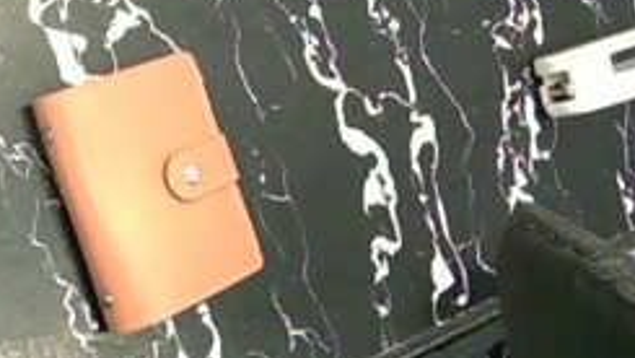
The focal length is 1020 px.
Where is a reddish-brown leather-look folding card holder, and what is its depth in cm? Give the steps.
Pixel: (146, 169)
Opposite edges: (112, 75), (193, 305)
Span in pixels = √((193 − 112)² + (305 − 75)²) = 244 px
Physical span ≈ 10.4 cm
Depth = focal length × physical span ÷ span in pixels = 1020 × 10.4 ÷ 244 = 43.5 cm
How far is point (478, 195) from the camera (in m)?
0.563
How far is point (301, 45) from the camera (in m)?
0.513
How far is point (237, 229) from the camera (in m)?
0.453
